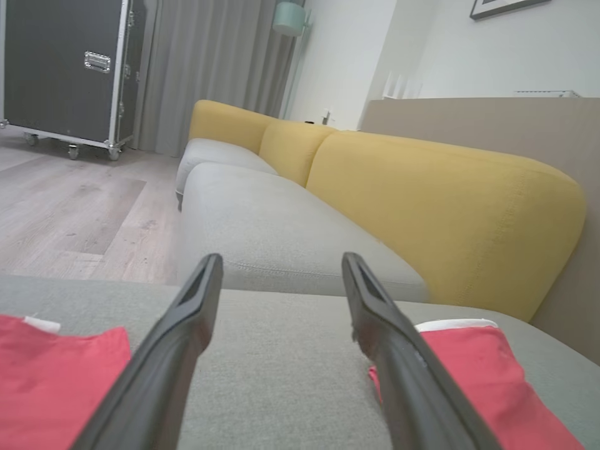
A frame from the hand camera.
The pale wood floor near [4, 206] appears at a camera distance of 3.8 ft.
In the real scene, point [159, 84] and the pale wood floor near [4, 206] are separated by 7.6 ft, point to point.
The z-distance from the camera to point [129, 114] is 8.4 ft.
Comparing point [462, 64] with point [100, 376], the object at greater depth is point [462, 64].
